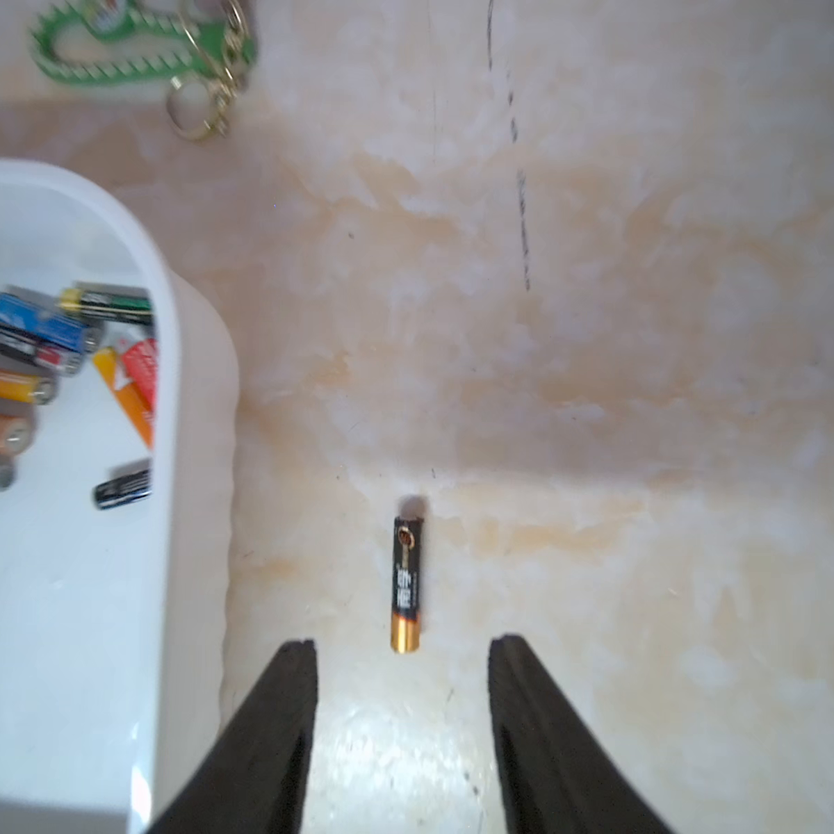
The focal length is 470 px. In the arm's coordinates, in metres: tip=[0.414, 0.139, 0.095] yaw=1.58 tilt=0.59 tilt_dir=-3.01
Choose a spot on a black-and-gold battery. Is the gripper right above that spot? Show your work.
Black-and-gold battery: at (404, 525)
Where the gripper would land: (415, 592)
Offset right in the image ≈ -0.004 m
Offset up in the image ≈ 0.022 m
Image right, in the arm's axes = (cos(yaw), sin(yaw)) = (cos(1.58), sin(1.58)) = (-0.009, 1.000)
Image up, in the arm's axes = (-sin(yaw), cos(yaw)) = (-1.000, -0.009)
Move = offset right × image right + offset up × image up = -0.004 × (-0.009, 1.000) + 0.022 × (-1.000, -0.009) = (-0.022, -0.004) m
Target = tip + move = (0.414, 0.139) + (-0.022, -0.004) = (0.392, 0.135) m
Distance to move = √((-0.022)² + (-0.004)²) = 0.022 m
Lined up (within 0.02 m)? 0.022 ≥ 0.02, so no
